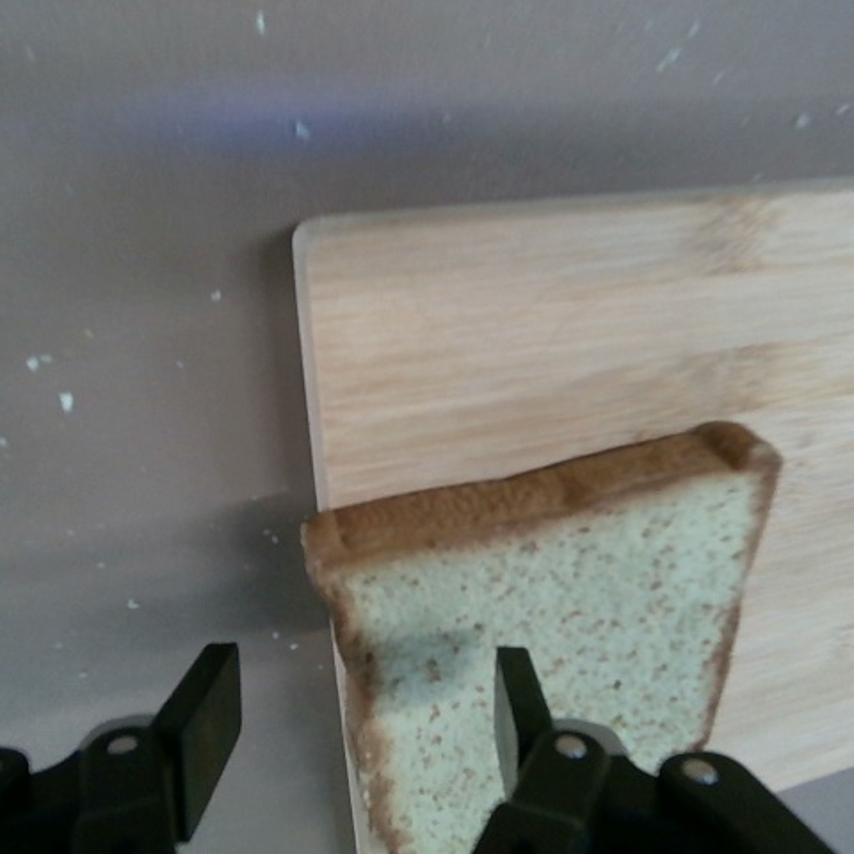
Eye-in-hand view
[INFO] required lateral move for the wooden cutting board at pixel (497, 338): Right.
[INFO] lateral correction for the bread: Right.
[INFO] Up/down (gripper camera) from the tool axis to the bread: Up.
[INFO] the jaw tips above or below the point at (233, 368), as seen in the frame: Below.
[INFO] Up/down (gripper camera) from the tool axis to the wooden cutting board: Up.
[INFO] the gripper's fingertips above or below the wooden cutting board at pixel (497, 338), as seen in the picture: Below.
